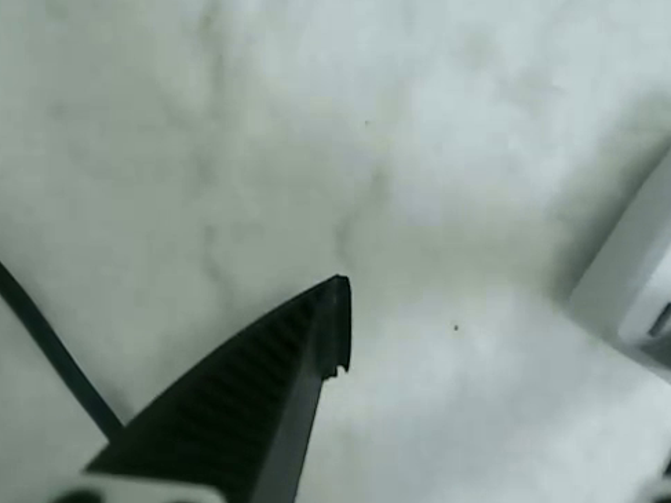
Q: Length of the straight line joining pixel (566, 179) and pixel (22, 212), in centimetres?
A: Best guess: 11.9 cm.
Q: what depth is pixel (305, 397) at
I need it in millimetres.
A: Looks like 109 mm.
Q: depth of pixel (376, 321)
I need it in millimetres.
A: It's roughly 140 mm from the lens.
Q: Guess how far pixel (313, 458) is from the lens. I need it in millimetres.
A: Roughly 147 mm from the viewpoint.
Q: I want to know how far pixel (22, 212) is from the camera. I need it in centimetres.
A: About 14.2 cm.
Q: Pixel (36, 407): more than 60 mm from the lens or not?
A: yes
